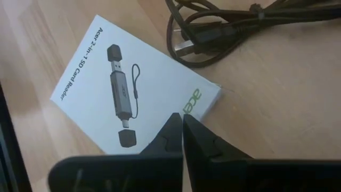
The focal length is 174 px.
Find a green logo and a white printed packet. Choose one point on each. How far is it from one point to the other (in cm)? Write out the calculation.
Green logo: pixel (193, 99), depth ~ 11.1 cm
White printed packet: pixel (106, 69), depth ~ 13.5 cm
Difference in the image plane ~ 6.8 cm
Depth difference = 13.5 - 11.1 = 2.4 cm
Total distance = sqrt(difference in the image plane**2 + depth difference**2) = sqrt(6.8**2 + 2.4**2) = 7.2 cm
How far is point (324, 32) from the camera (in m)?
0.105
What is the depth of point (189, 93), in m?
0.112
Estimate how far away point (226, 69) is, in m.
0.121
